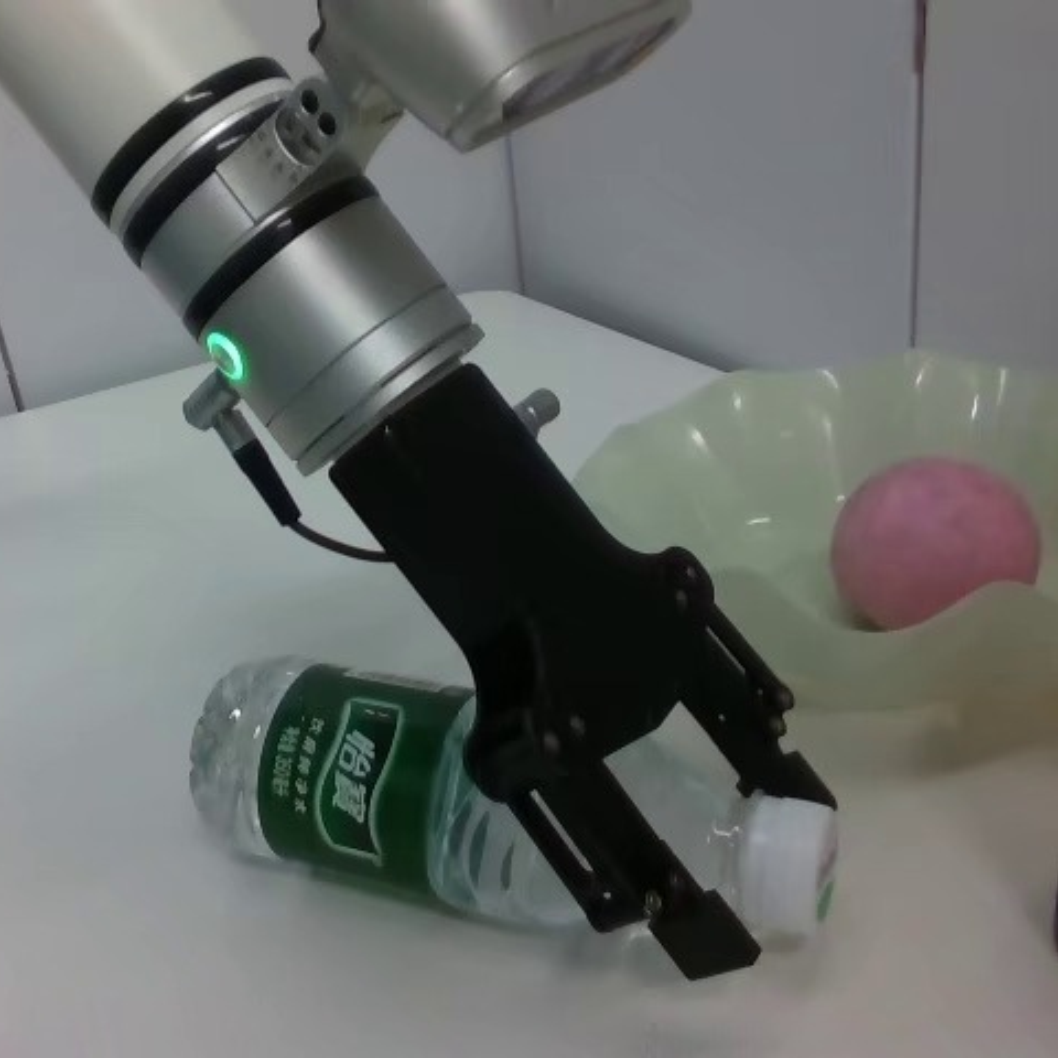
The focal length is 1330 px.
* **the white cap @ (790,836) size along longest axis:** 3 cm
* **the white cap @ (790,836) width across:** 2 cm
* **the bottle distance from viewpoint:** 38 cm
